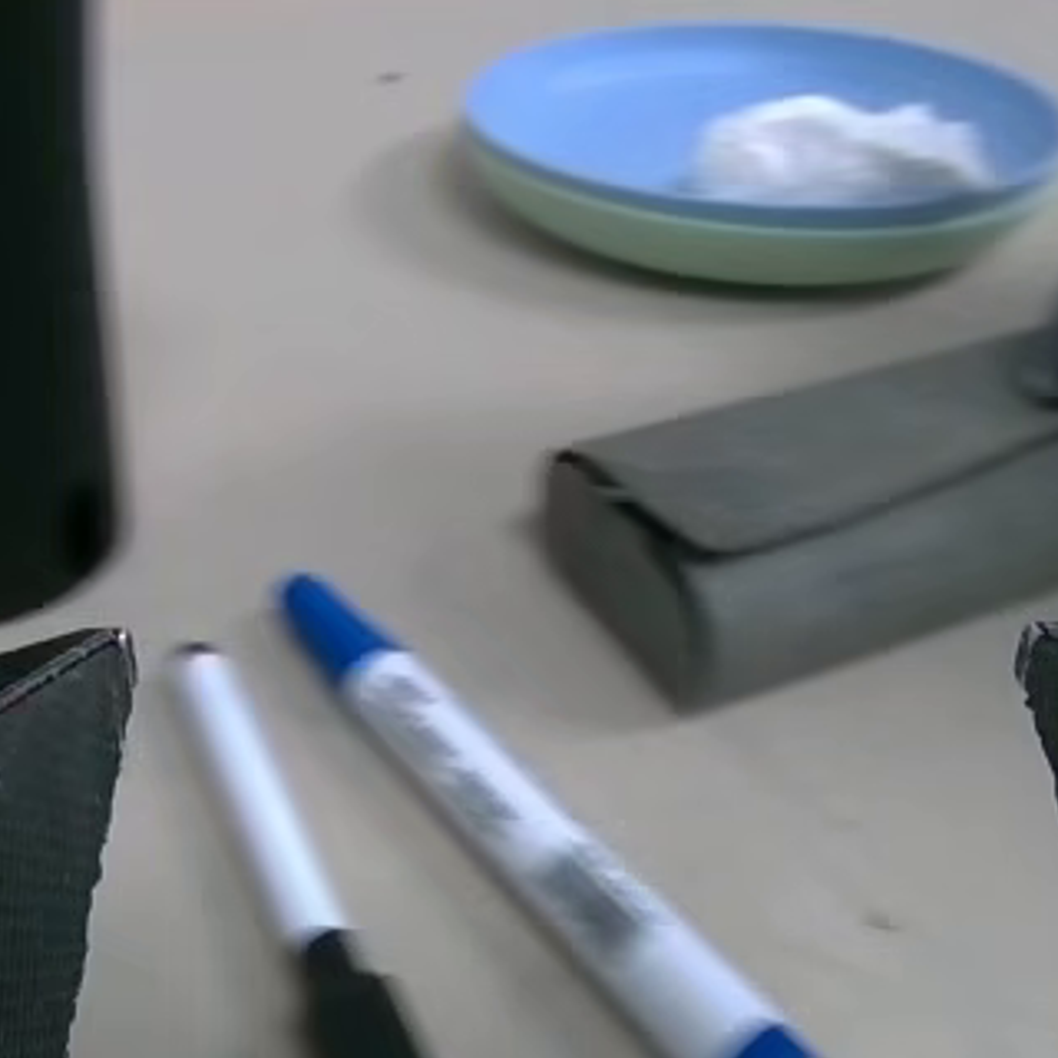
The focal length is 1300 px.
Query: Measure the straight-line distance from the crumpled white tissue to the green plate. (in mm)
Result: 46 mm.
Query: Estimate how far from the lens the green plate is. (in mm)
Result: 352 mm.
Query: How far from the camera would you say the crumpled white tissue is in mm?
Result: 360 mm.
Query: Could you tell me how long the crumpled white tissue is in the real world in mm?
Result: 78 mm.
